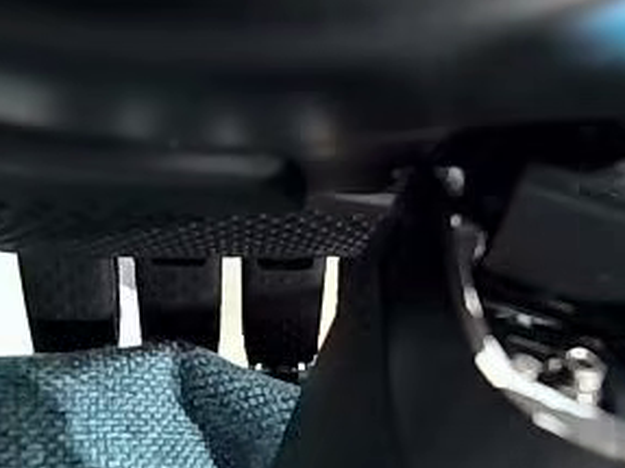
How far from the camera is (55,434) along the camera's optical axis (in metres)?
0.09

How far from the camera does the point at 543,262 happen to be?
67 mm

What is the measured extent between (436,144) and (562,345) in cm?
2.4

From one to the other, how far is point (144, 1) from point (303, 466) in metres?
0.05

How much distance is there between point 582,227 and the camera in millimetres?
65

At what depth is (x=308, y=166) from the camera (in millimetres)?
66

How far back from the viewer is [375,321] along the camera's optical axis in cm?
6.6

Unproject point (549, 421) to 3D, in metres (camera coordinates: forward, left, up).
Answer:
(0.057, -0.020, -0.016)

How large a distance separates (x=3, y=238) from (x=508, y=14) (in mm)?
59

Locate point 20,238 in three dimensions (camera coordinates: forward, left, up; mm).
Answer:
(78, 35, -1)

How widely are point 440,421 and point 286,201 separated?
0.03 meters

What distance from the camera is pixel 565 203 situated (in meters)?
0.06

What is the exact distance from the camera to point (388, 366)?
2.49 inches

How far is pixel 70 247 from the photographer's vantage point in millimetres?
81

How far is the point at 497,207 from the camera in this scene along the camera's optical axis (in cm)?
6.7

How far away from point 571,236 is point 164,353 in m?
0.07

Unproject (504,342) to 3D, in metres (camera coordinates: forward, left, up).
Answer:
(0.067, -0.019, -0.011)
